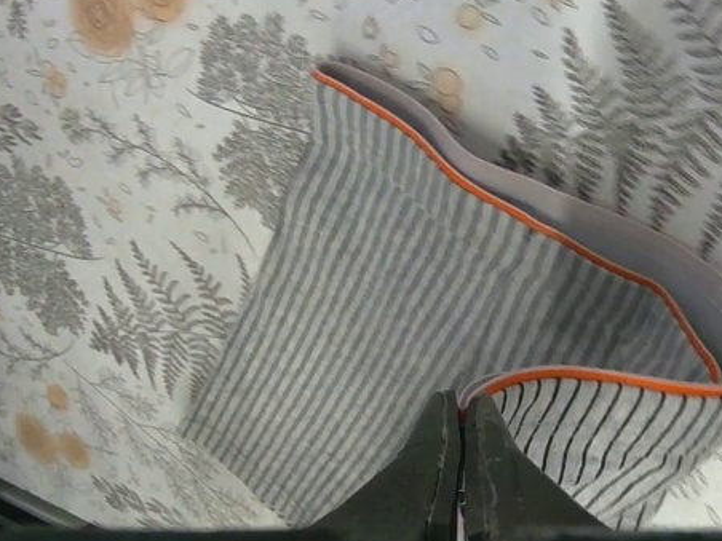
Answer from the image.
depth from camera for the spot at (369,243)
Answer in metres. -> Depth: 0.293 metres.
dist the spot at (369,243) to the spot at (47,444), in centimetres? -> They're about 32.4 centimetres apart.
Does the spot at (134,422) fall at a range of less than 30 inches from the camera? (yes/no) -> yes
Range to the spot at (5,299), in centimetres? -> Somewhere near 46.6 centimetres.
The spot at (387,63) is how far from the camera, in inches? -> Its depth is about 10.6 inches.
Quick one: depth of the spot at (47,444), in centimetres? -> 49.8 centimetres or so.
